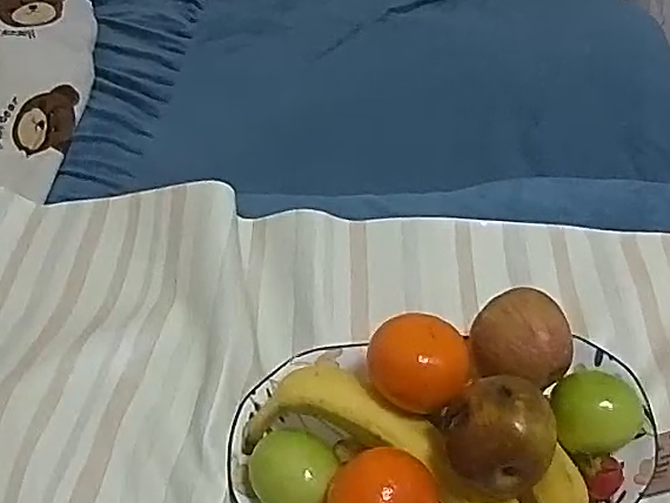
Viewed upside down, would the brownish pear look higher in the photo than the reddish apple? Yes.
A card covers exactly one half of the image, left or right. Which half must it be if the reddish apple is hidden? Right.
